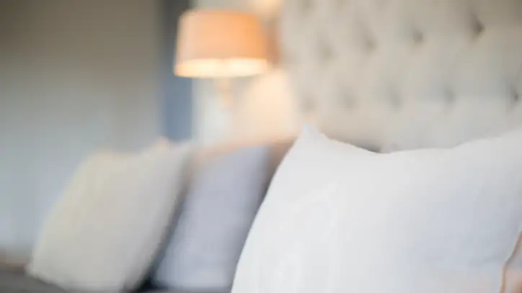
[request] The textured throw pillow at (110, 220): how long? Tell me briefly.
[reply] 55 centimetres or so.
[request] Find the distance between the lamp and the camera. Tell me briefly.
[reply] It's 343 centimetres away.
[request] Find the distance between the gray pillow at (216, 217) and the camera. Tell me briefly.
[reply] That's 268 centimetres.
